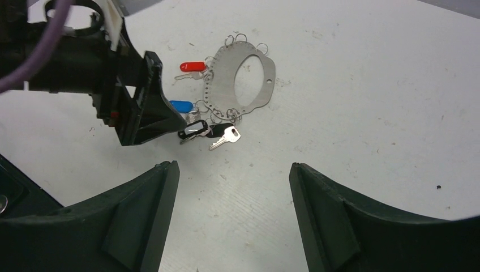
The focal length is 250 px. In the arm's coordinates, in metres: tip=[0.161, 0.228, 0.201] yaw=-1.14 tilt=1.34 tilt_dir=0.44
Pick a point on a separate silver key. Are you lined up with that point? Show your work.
Separate silver key: at (230, 137)
Where the gripper would land, going straight down: (242, 216)
Gap right in the picture ~ -0.017 m
Gap up in the picture ~ 0.118 m
Picture right, in the arm's axes = (cos(yaw), sin(yaw)) = (cos(-1.14), sin(-1.14)) = (0.418, -0.909)
Picture up, in the arm's axes = (-sin(yaw), cos(yaw)) = (0.909, 0.418)
Move = gap right * picture right + gap up * picture up = -0.017 * (0.418, -0.909) + 0.118 * (0.909, 0.418) = (0.100, 0.065) m
Target = tip + move = (0.161, 0.228) + (0.100, 0.065) = (0.261, 0.293) m
Distance to move = sqrt(0.100**2 + 0.065**2) = 0.119 m
Lined up (within 0.02 m)? 0.119 >= 0.02, so no
